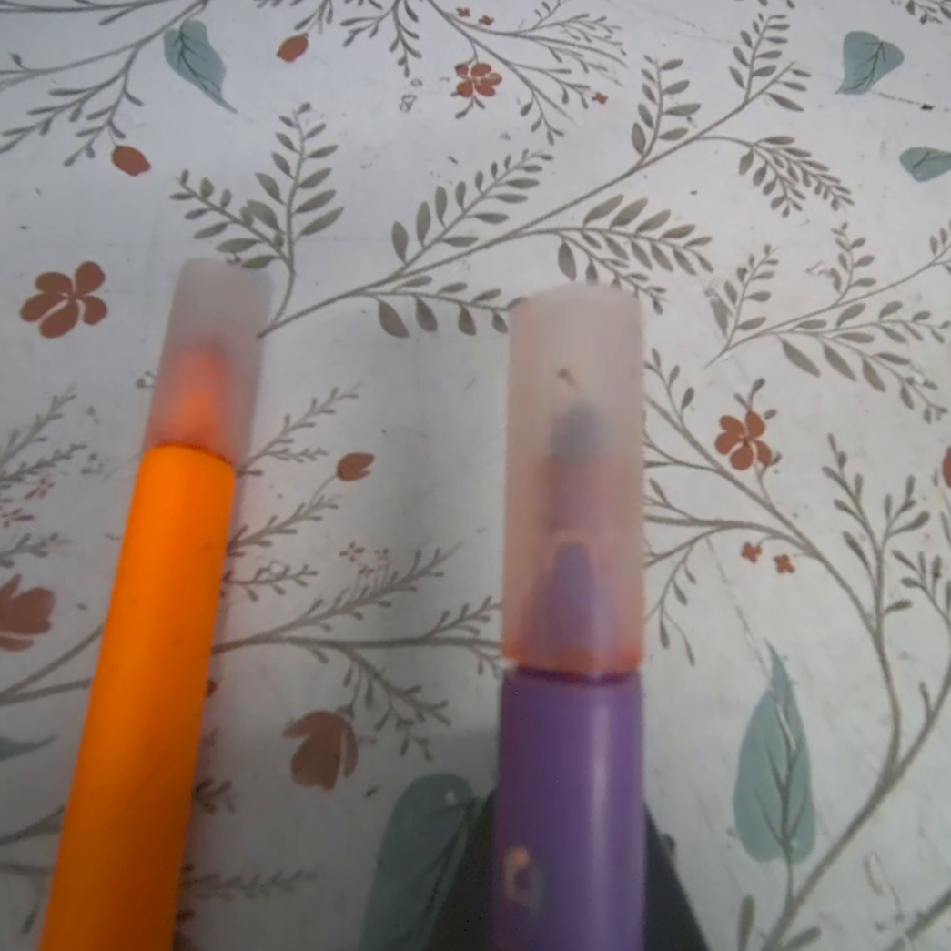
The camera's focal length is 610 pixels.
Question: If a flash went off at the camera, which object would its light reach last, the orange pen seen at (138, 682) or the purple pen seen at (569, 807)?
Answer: the orange pen

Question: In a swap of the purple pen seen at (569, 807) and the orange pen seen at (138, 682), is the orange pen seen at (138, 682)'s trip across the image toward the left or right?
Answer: right

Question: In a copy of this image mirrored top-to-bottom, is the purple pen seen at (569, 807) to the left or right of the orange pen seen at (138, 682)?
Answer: right

